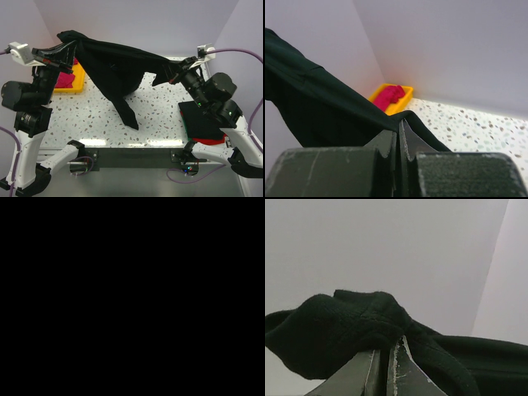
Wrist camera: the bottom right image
Query: depth of point (456,271)
Answer in centimetres. Round it. Leave out the unit.
Result: 95
Query: Find which of point (382,279) and the black t-shirt at (335,326) lies farther from the camera.
Result: point (382,279)
Query: How much distance lies between the black t-shirt at (335,326) and point (428,256), point to point? Answer in centimetres. Round it. Leave out the unit.
Result: 77
Query: Let me know the depth of point (440,283). Answer in centimetres. Round it. Leave out the unit.
Result: 93
Query: depth of point (428,256)
Answer in centimetres. Round it. Leave out the unit.
Result: 86
Query: depth of point (335,360)
Answer in centimetres. Round it. Leave out the unit.
Result: 12
Query: Camera distance of point (382,207)? Answer in centimetres. Round it. Leave out the unit.
Result: 73
